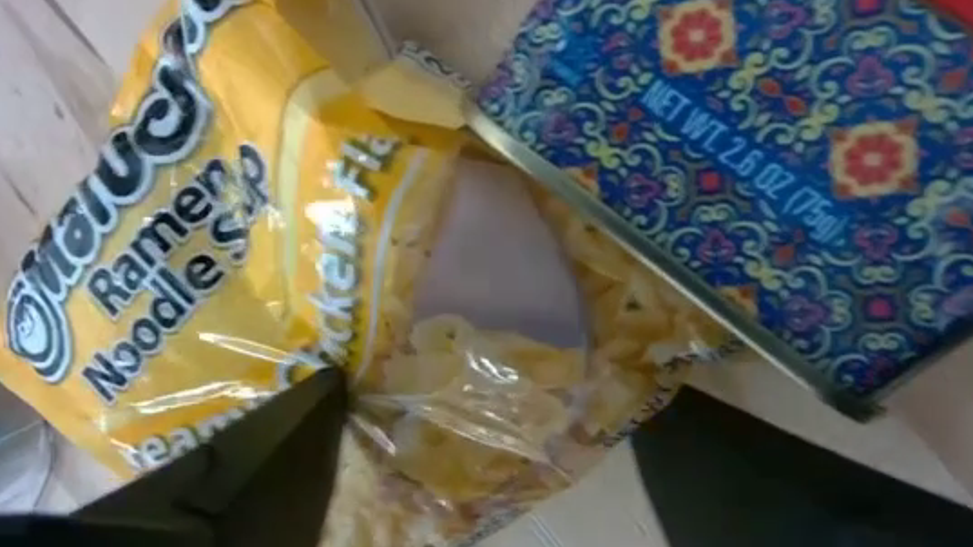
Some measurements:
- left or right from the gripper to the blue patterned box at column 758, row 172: right
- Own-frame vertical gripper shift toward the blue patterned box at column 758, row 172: up
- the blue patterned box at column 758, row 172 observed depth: 6.0 cm
